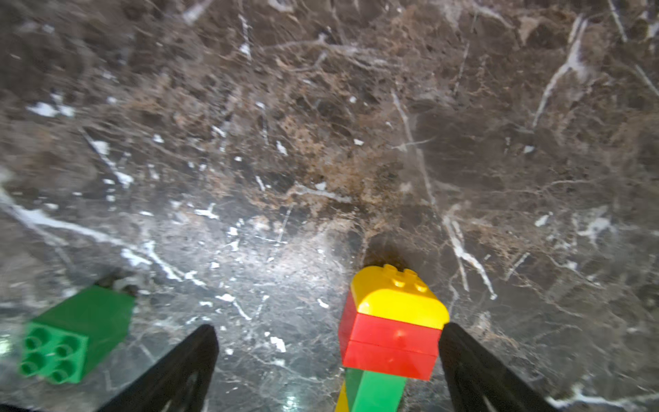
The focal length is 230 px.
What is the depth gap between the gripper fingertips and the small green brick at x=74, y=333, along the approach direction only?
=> ~2.4 cm.
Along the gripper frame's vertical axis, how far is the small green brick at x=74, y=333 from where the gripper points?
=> 3.3 cm down.
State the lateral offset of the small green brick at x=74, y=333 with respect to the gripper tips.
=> 14.7 cm to the left.
